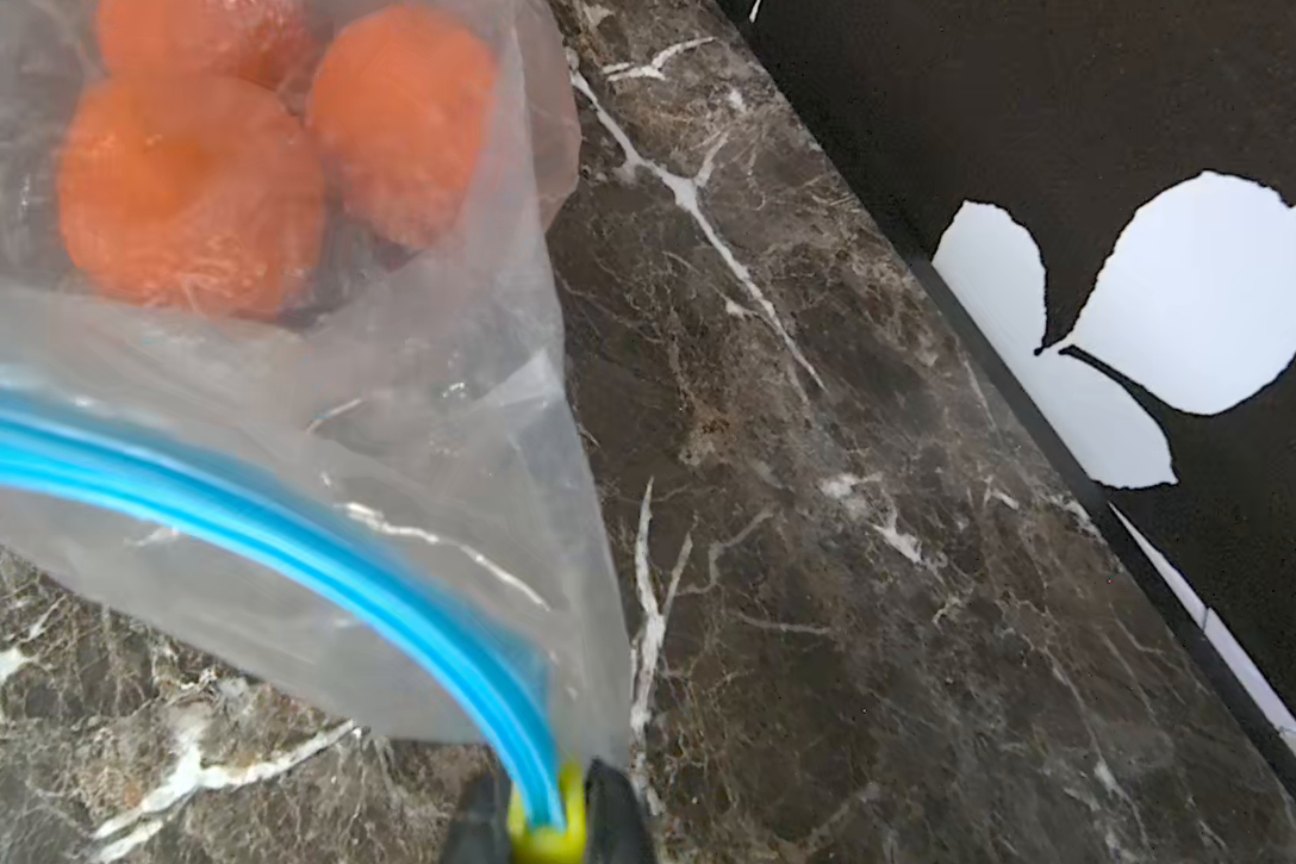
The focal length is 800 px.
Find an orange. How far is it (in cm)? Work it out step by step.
Position in the image: (189, 168)
Edge pixels: (184, 307), (199, 77)
Span in the image = √((199 - 184)² + (307 - 77)²) = 230 px
Actual span ≈ 6.6 cm
Depth = focal length · actual span / span in the image = 800 · 6.6 / 230 = 23.0 cm
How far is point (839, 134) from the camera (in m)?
0.42
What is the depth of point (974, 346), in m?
0.36
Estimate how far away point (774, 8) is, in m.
0.44
